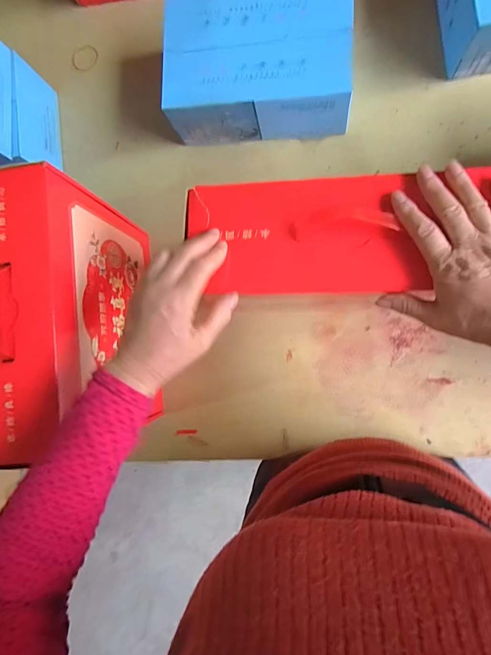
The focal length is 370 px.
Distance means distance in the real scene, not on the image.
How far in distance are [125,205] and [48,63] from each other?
33.3cm

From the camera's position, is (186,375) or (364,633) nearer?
(364,633)

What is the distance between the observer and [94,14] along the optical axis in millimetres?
704

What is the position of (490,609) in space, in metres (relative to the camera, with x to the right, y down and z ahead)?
(0.130, 0.149, 0.197)

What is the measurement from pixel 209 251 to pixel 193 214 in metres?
0.06

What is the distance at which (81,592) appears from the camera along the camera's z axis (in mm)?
1274

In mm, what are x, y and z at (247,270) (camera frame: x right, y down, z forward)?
(2, -60, 384)

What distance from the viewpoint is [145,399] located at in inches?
12.93

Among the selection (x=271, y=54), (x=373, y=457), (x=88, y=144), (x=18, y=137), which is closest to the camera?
(x=373, y=457)

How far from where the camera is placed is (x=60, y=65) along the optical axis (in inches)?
27.69

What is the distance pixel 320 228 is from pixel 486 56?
1.567 feet

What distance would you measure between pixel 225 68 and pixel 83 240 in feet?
1.15

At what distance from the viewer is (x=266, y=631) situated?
20.7 centimetres

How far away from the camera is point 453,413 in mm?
579

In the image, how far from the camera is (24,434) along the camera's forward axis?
15.56 inches

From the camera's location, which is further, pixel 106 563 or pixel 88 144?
pixel 106 563

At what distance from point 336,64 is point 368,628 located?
642 millimetres

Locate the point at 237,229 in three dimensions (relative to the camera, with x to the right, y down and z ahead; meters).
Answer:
(-0.008, -0.101, 0.372)

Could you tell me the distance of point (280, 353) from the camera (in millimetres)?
629

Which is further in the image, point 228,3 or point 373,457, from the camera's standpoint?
point 228,3

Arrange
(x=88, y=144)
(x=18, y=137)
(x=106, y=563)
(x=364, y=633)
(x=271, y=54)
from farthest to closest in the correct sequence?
1. (x=106, y=563)
2. (x=88, y=144)
3. (x=18, y=137)
4. (x=271, y=54)
5. (x=364, y=633)

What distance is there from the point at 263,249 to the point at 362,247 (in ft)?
0.32

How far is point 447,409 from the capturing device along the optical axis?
1.902 feet
